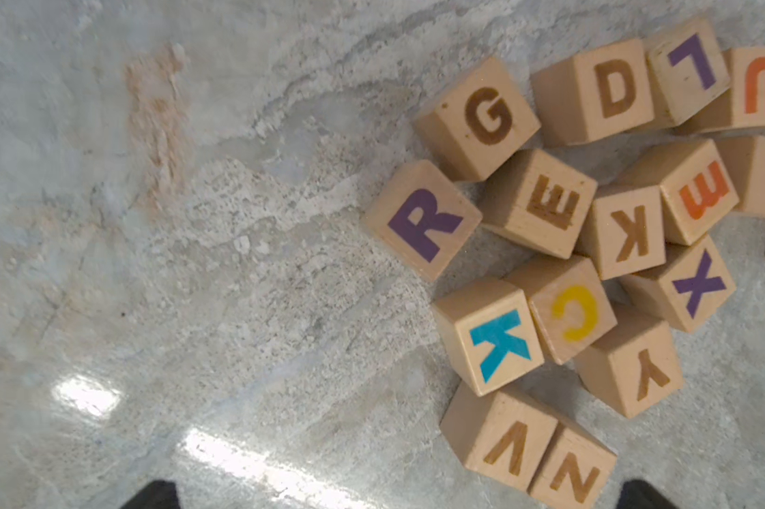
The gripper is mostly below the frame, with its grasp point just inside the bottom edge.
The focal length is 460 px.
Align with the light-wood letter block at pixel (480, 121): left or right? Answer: The light-wood letter block at pixel (480, 121)? right.
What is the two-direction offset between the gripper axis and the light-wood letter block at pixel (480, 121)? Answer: Move the gripper 2.8 cm to the right and 5.1 cm up.
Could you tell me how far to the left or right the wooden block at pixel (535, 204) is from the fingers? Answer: My estimate is 4.9 cm to the right.
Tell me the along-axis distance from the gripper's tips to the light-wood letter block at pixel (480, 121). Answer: About 9.6 cm.
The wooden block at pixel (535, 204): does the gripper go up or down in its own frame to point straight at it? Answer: In the gripper's own frame, pointing straight at the wooden block at pixel (535, 204) requires the gripper to move up.
